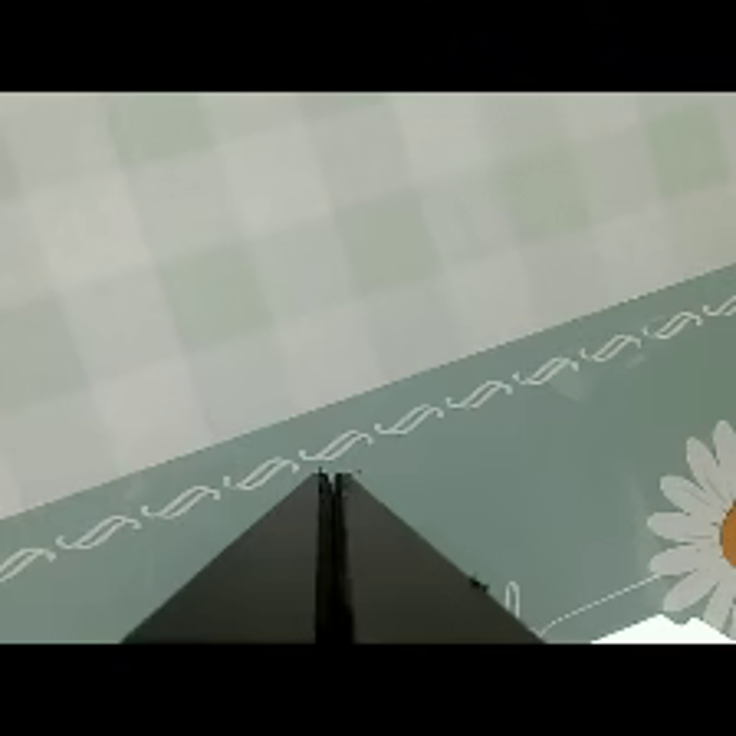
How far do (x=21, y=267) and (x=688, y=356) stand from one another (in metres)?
0.309

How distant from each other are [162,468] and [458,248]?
162 mm

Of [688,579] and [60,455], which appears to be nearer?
[60,455]

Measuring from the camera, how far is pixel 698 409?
392mm

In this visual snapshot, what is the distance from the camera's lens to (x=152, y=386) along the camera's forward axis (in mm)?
326

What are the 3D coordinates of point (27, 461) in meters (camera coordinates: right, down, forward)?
(-0.126, 0.032, 0.315)

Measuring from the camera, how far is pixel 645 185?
1.246 feet

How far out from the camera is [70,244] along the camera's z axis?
1.036ft

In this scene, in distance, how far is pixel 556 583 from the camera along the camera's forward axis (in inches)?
14.81

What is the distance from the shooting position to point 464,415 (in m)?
0.361

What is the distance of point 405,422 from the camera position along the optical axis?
35.4cm

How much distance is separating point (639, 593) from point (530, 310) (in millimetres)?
150

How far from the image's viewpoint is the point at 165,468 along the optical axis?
0.329 m

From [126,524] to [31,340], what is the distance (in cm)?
8.4

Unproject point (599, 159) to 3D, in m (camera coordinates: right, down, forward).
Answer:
(0.121, -0.105, 0.373)

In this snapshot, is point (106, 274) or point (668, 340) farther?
point (668, 340)

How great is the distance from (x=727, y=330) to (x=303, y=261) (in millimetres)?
218

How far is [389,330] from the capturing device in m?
0.351

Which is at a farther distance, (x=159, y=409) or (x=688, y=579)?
(x=688, y=579)

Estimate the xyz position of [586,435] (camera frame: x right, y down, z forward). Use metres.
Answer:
(0.116, 0.026, 0.377)

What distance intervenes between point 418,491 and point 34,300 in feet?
0.598
